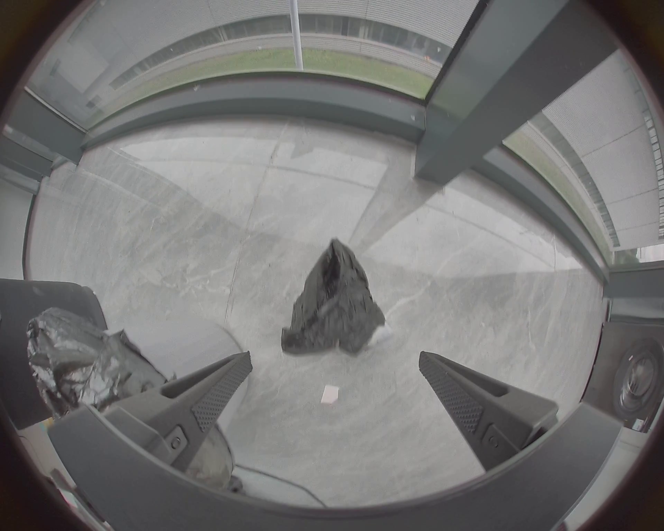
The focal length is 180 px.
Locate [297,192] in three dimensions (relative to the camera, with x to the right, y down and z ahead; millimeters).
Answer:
(-57, -124, 284)

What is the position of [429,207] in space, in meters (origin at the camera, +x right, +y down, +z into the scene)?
(0.175, -0.106, 0.290)

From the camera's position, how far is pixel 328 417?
0.265 m

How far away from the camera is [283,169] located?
28.5cm

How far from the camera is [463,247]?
290 millimetres

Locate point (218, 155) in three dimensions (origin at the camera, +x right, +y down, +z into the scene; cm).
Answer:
(-22.6, -22.0, 28.3)

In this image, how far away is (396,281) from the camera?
28.3 cm

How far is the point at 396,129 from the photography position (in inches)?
10.72

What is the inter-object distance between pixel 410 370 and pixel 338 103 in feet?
1.602

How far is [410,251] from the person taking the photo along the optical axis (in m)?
0.286

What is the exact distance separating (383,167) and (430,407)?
470mm

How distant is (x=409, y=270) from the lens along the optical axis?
0.933 feet

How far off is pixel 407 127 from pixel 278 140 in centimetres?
24.0

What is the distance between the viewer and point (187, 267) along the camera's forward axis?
272 mm

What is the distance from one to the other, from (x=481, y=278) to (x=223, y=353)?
0.498 meters

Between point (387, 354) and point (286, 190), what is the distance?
32.4 cm

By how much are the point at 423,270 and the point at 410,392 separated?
22.6 cm

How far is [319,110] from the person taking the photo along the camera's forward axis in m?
0.268
